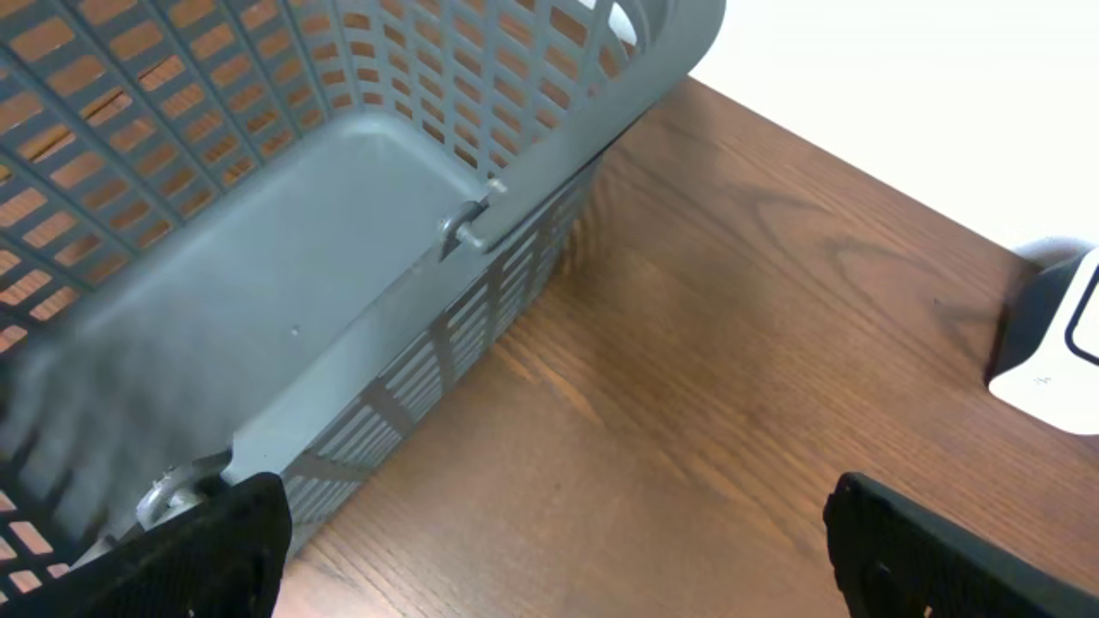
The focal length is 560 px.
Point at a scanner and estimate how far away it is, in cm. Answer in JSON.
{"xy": [1051, 335], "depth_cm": 41.0}
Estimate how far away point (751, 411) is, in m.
0.44
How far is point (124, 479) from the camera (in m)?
0.36
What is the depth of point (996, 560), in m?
0.06
